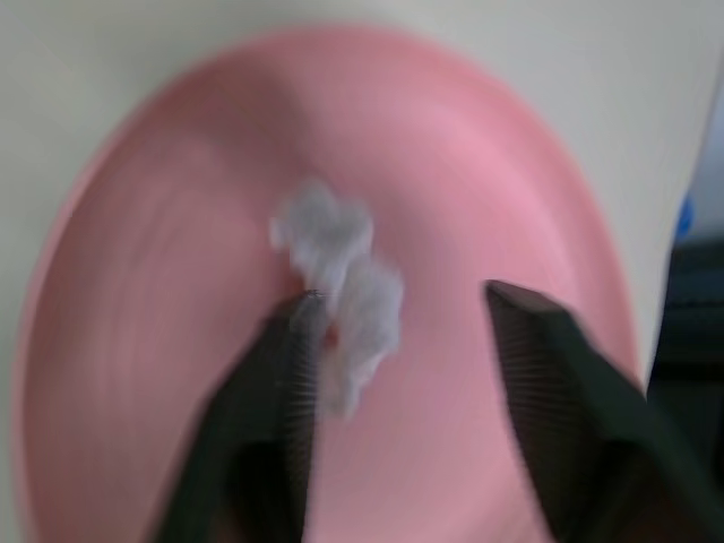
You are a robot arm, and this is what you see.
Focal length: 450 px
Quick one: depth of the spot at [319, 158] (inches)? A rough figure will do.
About 6 inches
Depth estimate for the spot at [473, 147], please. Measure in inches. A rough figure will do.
About 7 inches
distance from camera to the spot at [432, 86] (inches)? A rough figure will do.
About 6 inches
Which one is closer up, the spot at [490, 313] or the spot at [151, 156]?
The spot at [490, 313]
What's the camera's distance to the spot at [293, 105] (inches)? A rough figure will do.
About 5 inches
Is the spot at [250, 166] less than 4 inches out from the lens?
No
